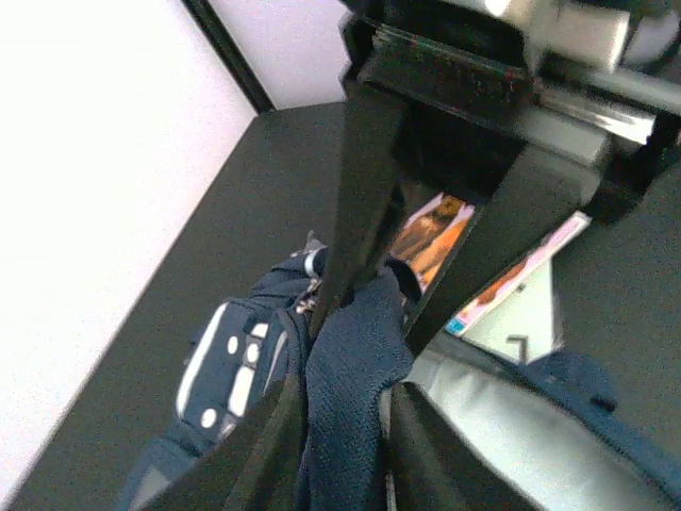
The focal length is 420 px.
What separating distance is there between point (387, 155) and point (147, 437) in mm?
505

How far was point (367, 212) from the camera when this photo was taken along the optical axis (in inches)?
5.01

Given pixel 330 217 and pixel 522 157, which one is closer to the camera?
pixel 522 157

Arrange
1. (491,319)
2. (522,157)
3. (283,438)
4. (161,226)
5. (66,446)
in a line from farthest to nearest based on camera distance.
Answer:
(161,226), (66,446), (491,319), (522,157), (283,438)

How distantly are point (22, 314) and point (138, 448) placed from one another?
0.235 metres

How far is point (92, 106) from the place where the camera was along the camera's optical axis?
1.943 ft

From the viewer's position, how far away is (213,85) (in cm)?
76.8

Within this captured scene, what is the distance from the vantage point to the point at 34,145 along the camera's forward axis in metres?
0.536

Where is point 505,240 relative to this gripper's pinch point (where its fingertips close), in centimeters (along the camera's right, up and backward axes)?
(4.4, 3.8, -1.7)

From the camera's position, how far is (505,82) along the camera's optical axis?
0.113 meters

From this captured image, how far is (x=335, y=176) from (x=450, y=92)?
1.665ft

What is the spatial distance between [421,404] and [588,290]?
36.0 cm

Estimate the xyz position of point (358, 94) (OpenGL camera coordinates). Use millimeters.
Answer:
(5, 49, -125)

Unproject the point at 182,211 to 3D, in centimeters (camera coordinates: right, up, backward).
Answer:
(-27.7, 8.2, -72.6)

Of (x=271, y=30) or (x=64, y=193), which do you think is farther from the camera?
(x=271, y=30)

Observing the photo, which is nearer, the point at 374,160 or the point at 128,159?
the point at 374,160

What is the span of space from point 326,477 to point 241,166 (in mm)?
715

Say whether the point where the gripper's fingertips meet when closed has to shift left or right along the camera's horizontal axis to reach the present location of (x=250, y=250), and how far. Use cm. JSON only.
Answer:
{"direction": "left", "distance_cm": 13.2}

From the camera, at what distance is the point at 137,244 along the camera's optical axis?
66.2 cm

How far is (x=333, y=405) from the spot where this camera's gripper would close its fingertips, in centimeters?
0.7

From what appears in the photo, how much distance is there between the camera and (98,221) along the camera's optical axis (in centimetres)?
60.8

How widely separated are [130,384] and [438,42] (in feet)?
1.911

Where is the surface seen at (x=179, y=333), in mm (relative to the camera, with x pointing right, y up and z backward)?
(-222, -103, -571)

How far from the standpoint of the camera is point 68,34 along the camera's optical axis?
0.563m

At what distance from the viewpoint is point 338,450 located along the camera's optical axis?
96mm

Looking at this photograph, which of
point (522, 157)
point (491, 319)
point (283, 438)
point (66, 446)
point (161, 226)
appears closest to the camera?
point (283, 438)

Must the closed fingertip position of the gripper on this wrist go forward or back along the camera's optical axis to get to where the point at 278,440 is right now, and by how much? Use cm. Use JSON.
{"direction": "back", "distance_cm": 2.8}
